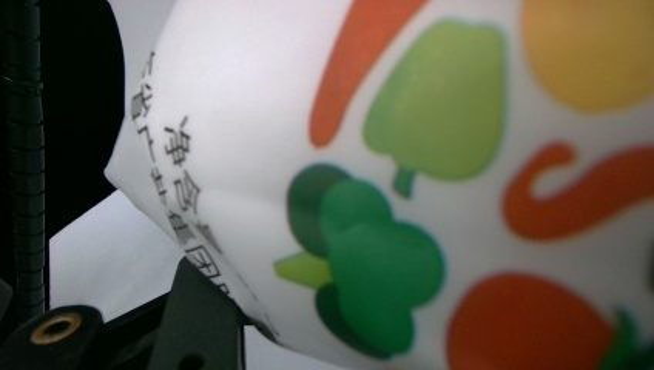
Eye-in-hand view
- Does point [26, 80] lie beyond 9.4 inches of the camera? Write 1 for yes and 0 for no.
- 0
- How far is point [20, 233] from where the picture was taken? Reply in plain English.
- Estimated at 4.8 inches.
- quick q: point [26, 39] under 6.1 inches from the cam? Write 1 for yes and 0 for no.
- 1
- Does point [159, 233] fall at a range of less than 22 inches from the camera? Write 1 for yes and 0 for no.
- 1
- Looking at this photo, is point [185, 282] farther from the camera than point [36, 93]? Write 1 for yes and 0 for no.
- 0
- Estimate how far from the lens point [130, 306] is. Reply in plain English.
- It's 8.5 inches away.
